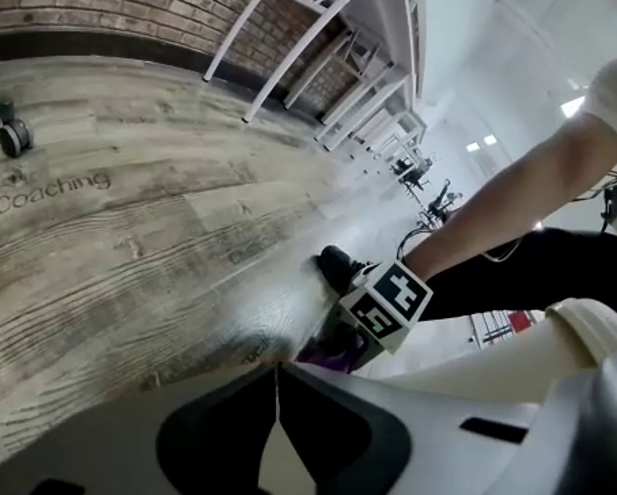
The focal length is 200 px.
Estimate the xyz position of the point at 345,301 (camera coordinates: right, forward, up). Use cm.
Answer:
(4.6, 24.3, -6.4)

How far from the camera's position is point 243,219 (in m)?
0.449

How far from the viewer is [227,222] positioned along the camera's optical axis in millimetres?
408

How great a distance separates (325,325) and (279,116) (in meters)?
1.214

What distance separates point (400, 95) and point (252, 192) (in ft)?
5.251

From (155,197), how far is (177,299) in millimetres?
200

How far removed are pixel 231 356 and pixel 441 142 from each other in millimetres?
4864

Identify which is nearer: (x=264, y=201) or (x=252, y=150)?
(x=264, y=201)

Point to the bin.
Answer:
[560, 359]

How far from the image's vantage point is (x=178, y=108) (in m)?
0.500

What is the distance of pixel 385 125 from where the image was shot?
9.073 ft

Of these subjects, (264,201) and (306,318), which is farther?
(264,201)

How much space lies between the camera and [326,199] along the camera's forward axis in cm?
87.3

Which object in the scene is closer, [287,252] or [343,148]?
[287,252]

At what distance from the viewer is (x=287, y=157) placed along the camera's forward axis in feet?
2.730

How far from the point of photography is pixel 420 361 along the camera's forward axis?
0.792 m

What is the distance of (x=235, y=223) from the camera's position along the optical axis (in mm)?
424

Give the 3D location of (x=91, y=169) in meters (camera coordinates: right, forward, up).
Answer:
(-0.373, 0.235, 0.149)
